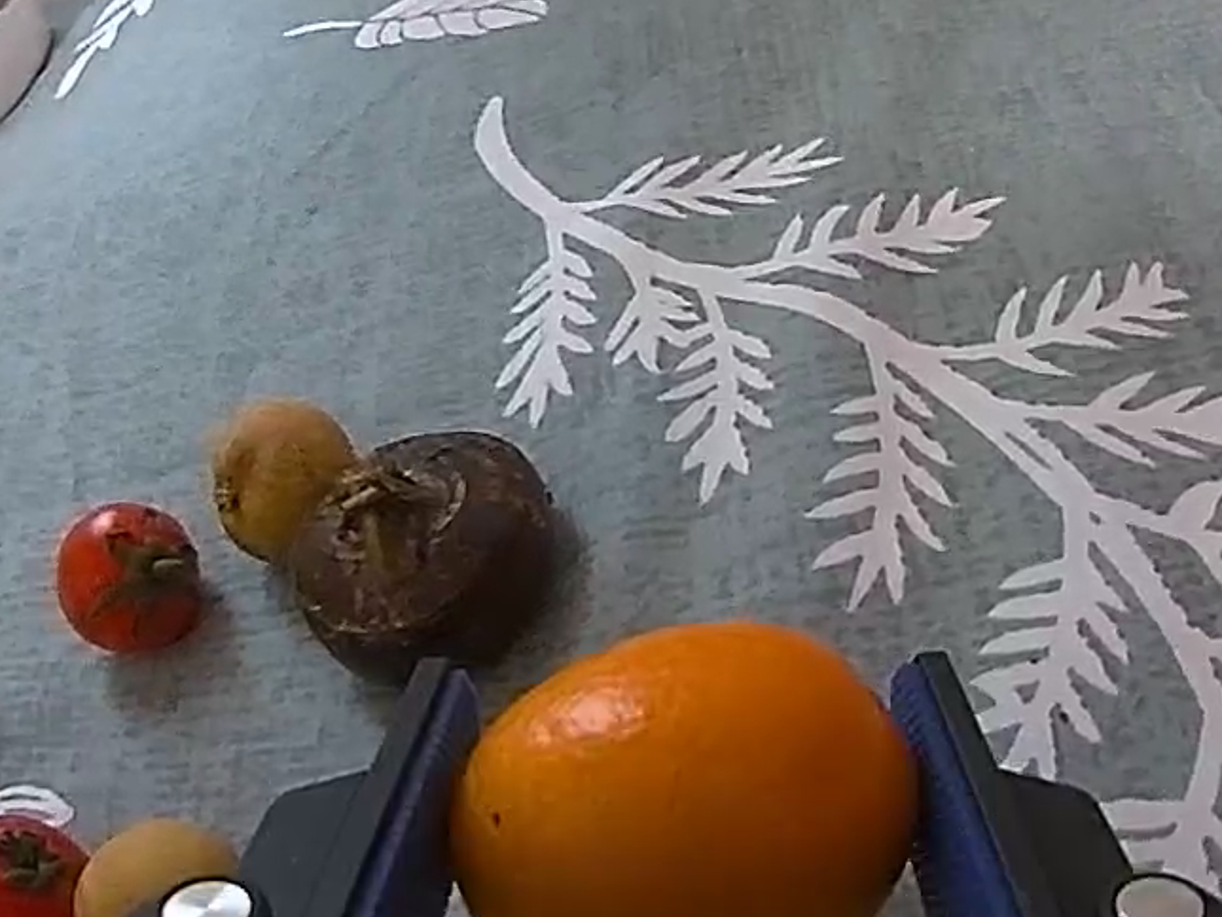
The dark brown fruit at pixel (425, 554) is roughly 4.0 cm across.
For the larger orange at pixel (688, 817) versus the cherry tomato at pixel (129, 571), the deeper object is the cherry tomato.
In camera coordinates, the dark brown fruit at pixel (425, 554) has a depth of 16.0 cm.
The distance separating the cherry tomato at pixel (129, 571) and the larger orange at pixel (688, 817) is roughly 12.8 cm.
